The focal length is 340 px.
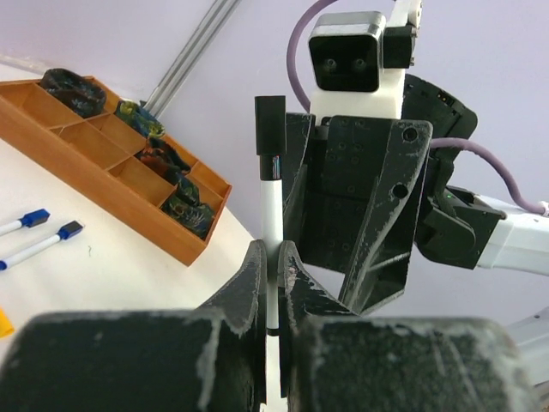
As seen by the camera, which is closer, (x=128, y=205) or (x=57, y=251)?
(x=57, y=251)

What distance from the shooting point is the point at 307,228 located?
0.22m

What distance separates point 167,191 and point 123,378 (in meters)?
0.54

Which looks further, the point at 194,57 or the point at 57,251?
the point at 194,57

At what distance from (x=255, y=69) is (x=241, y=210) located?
329mm

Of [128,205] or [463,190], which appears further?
[128,205]

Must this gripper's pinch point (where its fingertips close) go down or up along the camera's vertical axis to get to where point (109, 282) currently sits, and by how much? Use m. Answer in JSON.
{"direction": "down", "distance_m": 0.070}

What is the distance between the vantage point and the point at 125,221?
474 mm

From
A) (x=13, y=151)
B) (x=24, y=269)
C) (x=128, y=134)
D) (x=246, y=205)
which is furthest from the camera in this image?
(x=246, y=205)

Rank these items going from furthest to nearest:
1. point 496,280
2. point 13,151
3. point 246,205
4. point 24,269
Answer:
point 246,205, point 496,280, point 13,151, point 24,269

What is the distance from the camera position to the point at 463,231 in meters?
0.27

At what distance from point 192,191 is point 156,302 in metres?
0.18

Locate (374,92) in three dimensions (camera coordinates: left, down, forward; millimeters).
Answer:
(-58, -69, 204)

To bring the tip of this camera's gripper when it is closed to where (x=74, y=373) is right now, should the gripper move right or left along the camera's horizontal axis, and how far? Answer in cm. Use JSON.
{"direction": "left", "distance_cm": 1.7}

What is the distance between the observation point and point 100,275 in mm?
384

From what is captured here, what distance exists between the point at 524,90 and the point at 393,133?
23.27 inches

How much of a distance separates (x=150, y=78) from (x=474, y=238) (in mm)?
792

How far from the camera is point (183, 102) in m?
0.84

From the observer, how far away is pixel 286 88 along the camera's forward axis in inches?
29.44

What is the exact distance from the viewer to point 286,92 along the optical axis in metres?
0.75

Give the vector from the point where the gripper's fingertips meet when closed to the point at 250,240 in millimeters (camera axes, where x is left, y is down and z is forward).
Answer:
(61, 56, 561)

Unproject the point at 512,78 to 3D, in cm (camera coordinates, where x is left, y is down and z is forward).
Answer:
(-42.6, -23.2, 60.5)

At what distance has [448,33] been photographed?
0.63 m

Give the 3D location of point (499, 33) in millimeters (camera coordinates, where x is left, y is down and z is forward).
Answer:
(-402, -315, 605)

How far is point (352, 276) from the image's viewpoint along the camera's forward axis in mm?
165

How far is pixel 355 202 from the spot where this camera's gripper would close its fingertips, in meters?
0.08

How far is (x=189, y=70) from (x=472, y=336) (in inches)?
35.27
